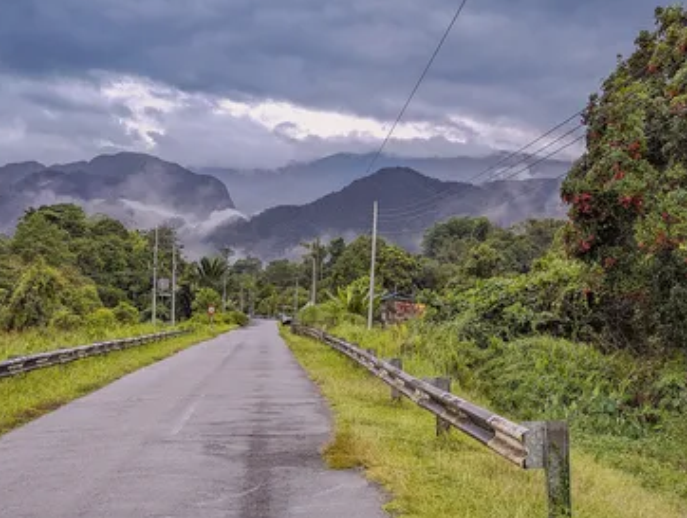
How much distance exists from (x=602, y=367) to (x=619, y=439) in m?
4.31

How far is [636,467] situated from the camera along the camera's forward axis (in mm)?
12060

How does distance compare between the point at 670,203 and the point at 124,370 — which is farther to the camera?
the point at 124,370

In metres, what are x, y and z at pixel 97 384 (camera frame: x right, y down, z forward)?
(-5.64, 2.91, 18.47)

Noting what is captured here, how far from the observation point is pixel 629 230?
19.0m

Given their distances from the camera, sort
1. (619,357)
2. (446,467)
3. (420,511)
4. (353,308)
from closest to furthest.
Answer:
(420,511), (446,467), (619,357), (353,308)

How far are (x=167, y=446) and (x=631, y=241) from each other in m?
13.2

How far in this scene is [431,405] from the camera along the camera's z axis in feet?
34.3

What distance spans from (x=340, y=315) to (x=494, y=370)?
2785cm

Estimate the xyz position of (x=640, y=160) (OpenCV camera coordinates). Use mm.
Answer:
(7119, -2367, 18008)

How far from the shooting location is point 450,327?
73.7ft

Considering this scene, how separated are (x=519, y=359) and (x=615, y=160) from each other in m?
5.43

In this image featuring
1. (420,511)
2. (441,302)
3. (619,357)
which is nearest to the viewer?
(420,511)

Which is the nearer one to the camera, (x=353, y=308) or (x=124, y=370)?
(x=124, y=370)

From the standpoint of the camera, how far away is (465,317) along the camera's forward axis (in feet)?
73.7

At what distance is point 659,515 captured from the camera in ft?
25.2

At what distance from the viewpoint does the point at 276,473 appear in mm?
8639

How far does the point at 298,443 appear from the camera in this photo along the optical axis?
10570mm

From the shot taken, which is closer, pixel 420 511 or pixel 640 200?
pixel 420 511

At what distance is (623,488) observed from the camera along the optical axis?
8984mm

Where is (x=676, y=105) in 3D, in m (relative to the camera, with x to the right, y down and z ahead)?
(7.86, -3.63, 17.68)

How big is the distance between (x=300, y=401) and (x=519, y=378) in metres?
5.70

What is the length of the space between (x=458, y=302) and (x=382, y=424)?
12.9 meters
